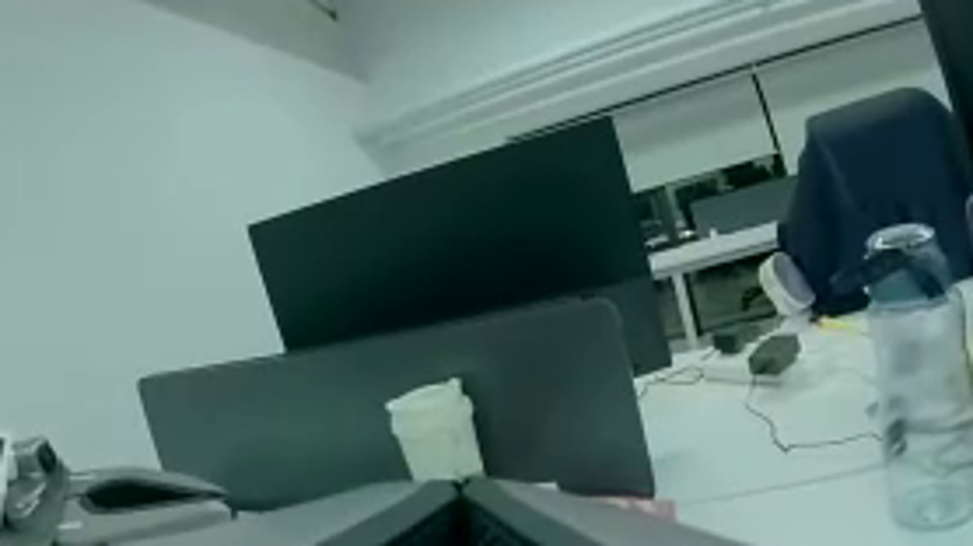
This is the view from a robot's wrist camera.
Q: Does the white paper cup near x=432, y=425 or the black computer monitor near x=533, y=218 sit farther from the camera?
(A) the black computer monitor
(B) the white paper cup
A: (A) the black computer monitor
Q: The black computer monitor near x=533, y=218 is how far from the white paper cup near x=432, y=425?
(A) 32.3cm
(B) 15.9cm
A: (A) 32.3cm
